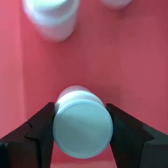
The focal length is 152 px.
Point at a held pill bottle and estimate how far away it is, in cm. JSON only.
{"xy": [81, 122], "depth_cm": 8.7}
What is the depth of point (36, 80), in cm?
16.6
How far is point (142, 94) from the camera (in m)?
0.168
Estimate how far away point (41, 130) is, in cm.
6.6
